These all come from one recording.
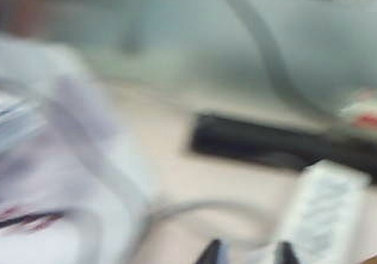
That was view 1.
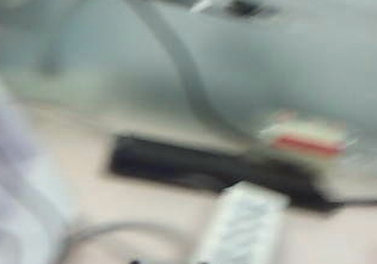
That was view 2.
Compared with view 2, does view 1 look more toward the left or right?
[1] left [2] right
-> 1
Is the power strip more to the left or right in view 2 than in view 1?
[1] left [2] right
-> 1
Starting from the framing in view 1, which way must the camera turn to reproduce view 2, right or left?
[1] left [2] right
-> 2
